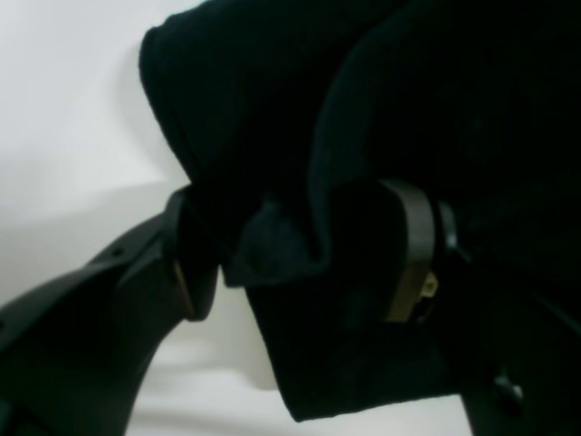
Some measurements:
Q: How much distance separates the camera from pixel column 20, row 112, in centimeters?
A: 15 centimeters
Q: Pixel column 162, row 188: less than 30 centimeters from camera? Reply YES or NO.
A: YES
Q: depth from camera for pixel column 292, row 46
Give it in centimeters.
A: 10 centimeters
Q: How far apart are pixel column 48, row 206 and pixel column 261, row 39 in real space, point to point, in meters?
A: 0.13 meters
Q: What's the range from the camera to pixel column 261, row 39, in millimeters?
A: 99 millimeters
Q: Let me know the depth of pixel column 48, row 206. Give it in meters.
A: 0.16 meters
